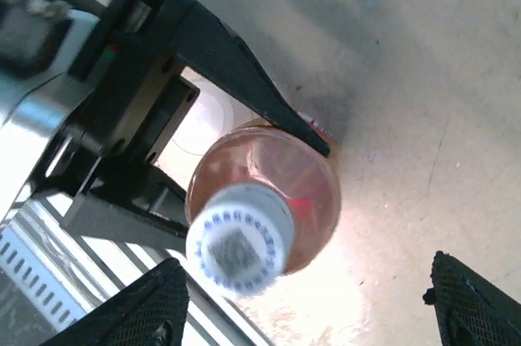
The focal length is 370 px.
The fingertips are 195 mm off the floor.
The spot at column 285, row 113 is 138 mm above the floor.
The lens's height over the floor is 286 mm.
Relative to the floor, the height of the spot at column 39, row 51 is 213 mm.
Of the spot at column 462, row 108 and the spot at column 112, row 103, the spot at column 462, row 108 is lower.
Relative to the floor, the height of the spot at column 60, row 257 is 0 mm.
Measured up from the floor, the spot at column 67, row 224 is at 165 mm.
